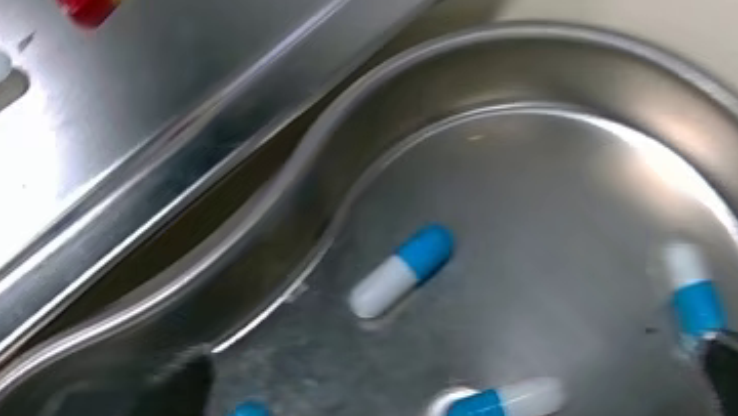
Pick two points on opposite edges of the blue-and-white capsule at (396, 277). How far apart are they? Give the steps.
Actual span ≈ 2.4 cm
Edges: (355, 314), (449, 232)
Span in the image = √((449 - 355)² + (314 - 232)²) = 125 px
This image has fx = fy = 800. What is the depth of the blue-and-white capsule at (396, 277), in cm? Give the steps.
Distance = focal length · actual span / span in the image = 800 · 2.4 / 125 = 15.4 cm
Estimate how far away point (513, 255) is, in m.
0.16
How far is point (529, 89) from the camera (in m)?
0.16
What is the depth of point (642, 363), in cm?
14.9
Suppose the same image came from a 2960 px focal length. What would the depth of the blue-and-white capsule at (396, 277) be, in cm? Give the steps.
Distance = focal length · actual span / span in the image = 2960 · 2.4 / 125 = 56.8 cm
